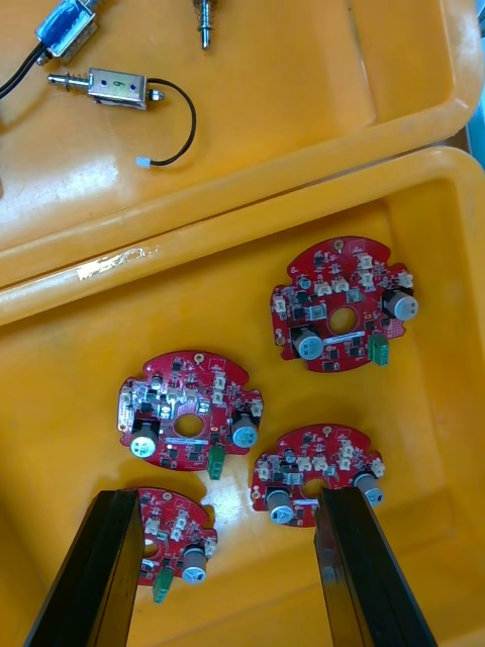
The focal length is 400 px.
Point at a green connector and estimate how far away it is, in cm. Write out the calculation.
Pixel: (216, 457)
Edge pixels: (211, 479), (218, 446)
Size in the image = √((218 − 211)² + (479 − 446)²) = 34 px
Physical size ≈ 2.1 cm
Distance = focal length × physical size / size in the image = 400 × 2.1 / 34 = 24.7 cm
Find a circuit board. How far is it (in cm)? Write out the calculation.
Pixel: (337, 457)
Edge pixels: (256, 511), (363, 434)
Size in the image = √((363 − 256)² + (511 − 434)²) = 132 px
Physical size ≈ 9.3 cm
Distance = focal length × physical size / size in the image = 400 × 9.3 / 132 = 28.2 cm
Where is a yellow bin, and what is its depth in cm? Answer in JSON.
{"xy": [60, 385], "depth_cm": 25.0}
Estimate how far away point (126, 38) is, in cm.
21.5
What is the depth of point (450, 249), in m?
0.207
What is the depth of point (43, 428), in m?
0.254
